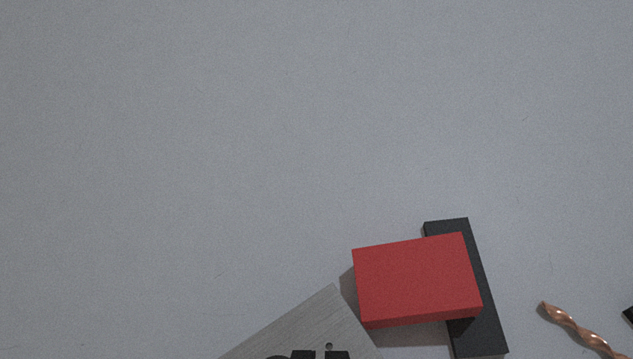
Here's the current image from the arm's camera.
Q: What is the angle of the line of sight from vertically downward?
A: about 31°
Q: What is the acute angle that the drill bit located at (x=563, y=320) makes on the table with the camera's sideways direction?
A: about 43°
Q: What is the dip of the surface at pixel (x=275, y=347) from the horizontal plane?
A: about 0°
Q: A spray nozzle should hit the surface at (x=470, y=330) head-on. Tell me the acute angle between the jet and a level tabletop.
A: about 90°
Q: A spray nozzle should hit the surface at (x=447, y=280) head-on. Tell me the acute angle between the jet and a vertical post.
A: about 8°
